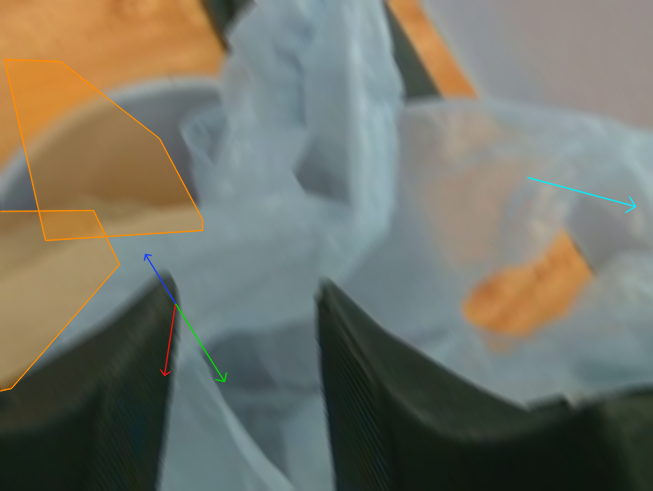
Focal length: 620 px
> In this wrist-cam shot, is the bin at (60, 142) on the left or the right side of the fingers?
left
